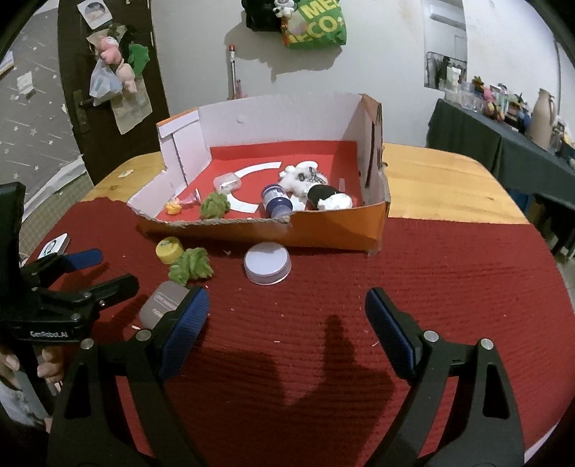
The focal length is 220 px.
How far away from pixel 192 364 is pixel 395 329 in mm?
130

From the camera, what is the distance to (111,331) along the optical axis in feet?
0.446

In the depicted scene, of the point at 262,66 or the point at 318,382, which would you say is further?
the point at 262,66

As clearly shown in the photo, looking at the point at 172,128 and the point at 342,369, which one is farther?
the point at 172,128

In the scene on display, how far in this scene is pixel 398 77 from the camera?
2.553ft

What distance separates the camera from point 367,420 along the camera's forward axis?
0.309 feet

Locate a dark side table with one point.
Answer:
(503, 151)

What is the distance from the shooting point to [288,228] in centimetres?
16.7

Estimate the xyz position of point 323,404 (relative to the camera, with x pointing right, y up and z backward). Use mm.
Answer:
(20, -100, -106)

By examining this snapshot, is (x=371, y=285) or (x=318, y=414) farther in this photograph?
(x=371, y=285)

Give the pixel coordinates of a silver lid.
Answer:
(267, 263)

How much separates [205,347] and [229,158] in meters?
0.310

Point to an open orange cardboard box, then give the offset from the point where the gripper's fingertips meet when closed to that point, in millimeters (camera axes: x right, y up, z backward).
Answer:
(334,230), offset (33, 45, -35)

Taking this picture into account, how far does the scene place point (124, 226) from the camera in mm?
249

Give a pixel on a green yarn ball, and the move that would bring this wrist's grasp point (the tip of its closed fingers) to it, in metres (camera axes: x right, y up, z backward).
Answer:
(191, 267), offset (-0.083, 0.014, -0.039)

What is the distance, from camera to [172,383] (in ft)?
0.365

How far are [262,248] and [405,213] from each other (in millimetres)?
172

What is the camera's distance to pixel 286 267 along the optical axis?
177 millimetres

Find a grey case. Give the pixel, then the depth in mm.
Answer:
(165, 301), 145 mm

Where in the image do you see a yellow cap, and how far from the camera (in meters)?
[168, 250], 0.191 meters

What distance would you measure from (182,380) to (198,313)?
2.73 inches

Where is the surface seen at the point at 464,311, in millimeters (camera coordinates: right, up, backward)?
(153, -62, -141)

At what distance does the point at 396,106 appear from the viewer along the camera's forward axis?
2.931 ft
